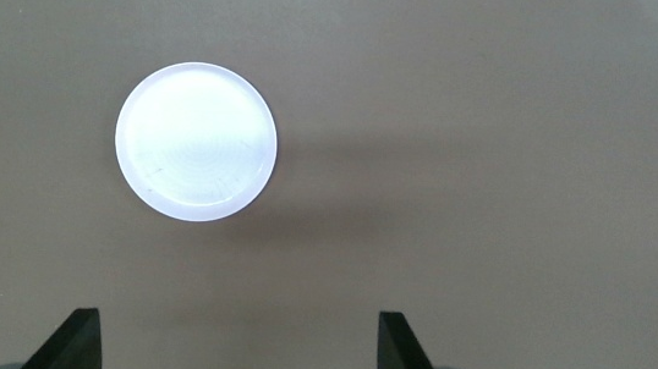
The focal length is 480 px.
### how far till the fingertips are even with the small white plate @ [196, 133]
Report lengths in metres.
about 0.399 metres

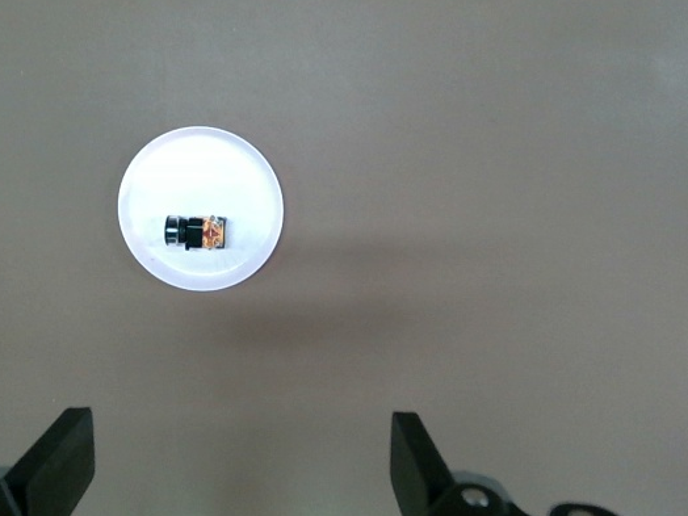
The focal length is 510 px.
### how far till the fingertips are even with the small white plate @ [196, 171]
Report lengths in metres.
about 0.427 metres

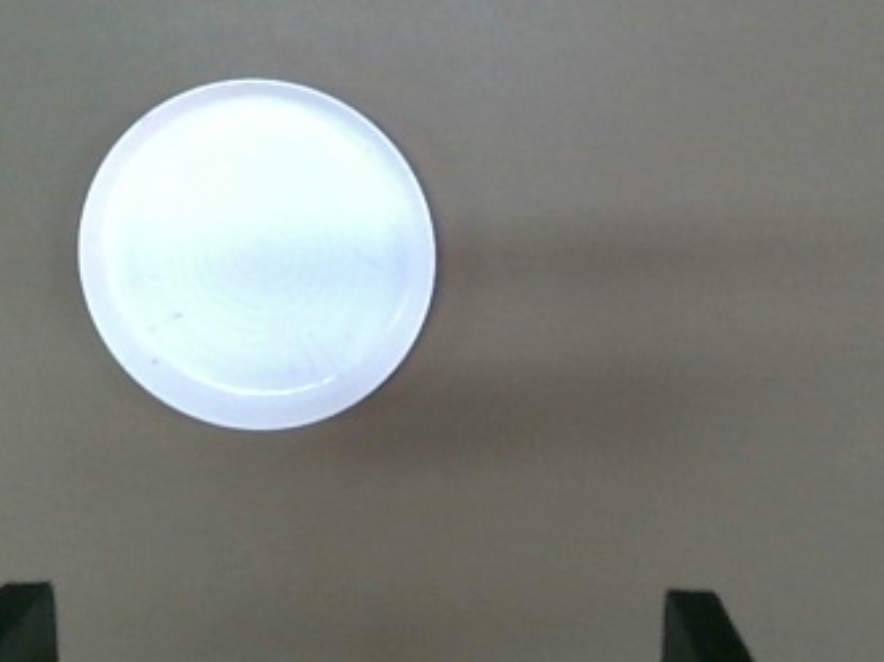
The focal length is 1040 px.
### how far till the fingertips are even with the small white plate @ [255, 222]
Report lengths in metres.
about 0.390 metres

